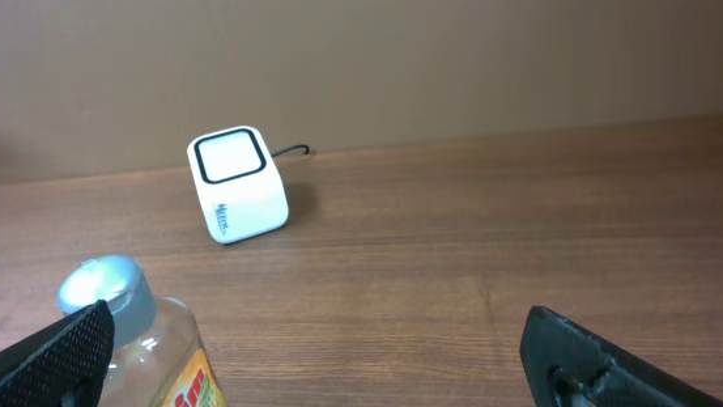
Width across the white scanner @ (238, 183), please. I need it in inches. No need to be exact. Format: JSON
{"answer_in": 3}

